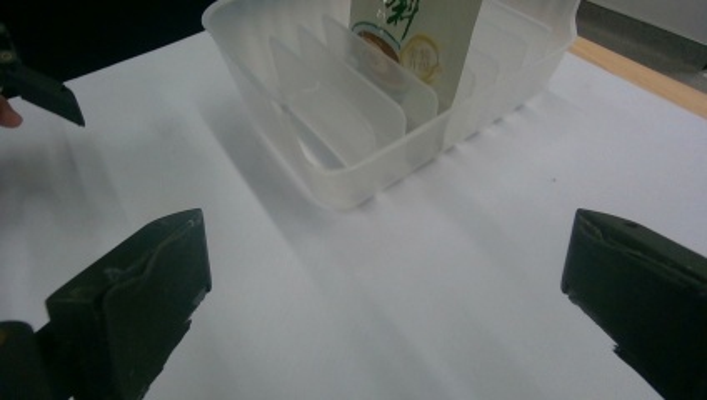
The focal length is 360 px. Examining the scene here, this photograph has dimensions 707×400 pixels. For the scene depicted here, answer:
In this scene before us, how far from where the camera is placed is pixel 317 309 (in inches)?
8.12

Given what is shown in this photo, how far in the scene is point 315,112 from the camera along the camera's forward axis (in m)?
0.283

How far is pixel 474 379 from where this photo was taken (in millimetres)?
180

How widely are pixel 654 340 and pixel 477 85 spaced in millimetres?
192

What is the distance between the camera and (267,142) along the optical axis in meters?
0.284

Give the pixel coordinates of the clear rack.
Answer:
(367, 125)

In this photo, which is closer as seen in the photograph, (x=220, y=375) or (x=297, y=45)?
(x=220, y=375)

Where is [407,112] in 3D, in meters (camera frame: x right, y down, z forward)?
(0.036, -0.057, 0.239)

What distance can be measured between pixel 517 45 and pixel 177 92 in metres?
0.285

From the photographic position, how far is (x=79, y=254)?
0.238m

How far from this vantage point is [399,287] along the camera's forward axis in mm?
210

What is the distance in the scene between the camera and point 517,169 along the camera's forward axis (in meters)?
0.253

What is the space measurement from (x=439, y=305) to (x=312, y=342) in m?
0.073

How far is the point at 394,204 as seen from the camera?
0.797 ft

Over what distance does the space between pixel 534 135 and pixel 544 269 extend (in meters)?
0.109

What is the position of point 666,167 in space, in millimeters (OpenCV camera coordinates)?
(213, -22, 245)

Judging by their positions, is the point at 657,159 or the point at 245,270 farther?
the point at 657,159
